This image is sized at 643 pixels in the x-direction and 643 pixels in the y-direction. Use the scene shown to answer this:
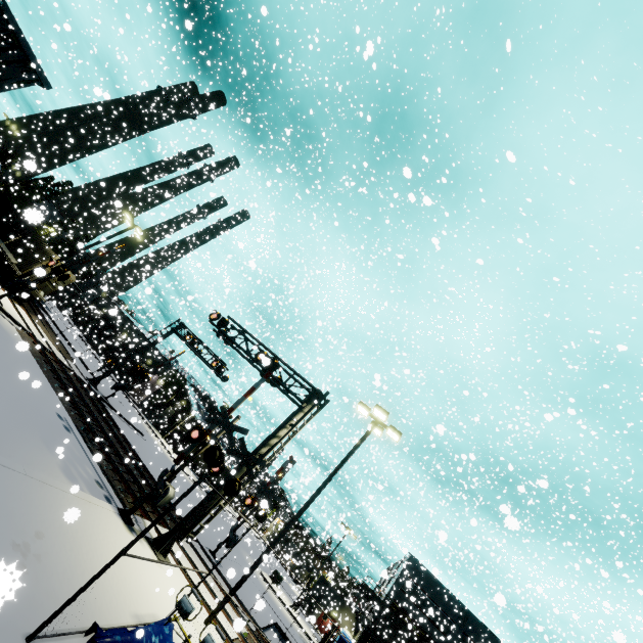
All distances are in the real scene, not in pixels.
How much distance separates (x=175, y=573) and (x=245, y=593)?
11.6 m

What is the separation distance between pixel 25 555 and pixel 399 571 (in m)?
55.3

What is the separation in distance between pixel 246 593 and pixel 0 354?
19.6 meters

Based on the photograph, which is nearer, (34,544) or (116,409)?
(34,544)

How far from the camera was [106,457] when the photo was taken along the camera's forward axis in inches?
611

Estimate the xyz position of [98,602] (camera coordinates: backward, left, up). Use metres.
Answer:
(-6.79, 4.67, -5.88)

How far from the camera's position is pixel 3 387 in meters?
11.5

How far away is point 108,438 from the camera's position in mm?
18344

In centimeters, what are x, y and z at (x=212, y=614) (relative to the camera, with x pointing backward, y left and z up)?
(-1110, 375, -1003)

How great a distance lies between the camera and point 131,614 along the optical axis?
7.52m

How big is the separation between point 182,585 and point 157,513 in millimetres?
5014

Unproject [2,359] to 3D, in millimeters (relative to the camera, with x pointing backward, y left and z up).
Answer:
(-13557, 13291, -1592)

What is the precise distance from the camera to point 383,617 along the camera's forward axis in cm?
4161

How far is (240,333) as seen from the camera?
18.3 metres

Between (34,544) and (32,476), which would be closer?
(34,544)

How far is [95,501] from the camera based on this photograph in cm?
1033

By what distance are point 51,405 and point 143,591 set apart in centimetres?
1017

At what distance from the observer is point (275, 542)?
12.4 m

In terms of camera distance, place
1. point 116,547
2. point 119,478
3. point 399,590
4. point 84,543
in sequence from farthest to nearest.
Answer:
point 399,590
point 119,478
point 116,547
point 84,543

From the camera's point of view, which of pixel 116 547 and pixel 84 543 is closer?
pixel 84 543

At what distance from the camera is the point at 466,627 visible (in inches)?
1612

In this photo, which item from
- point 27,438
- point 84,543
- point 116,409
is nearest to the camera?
point 84,543

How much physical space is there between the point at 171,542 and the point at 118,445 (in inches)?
422
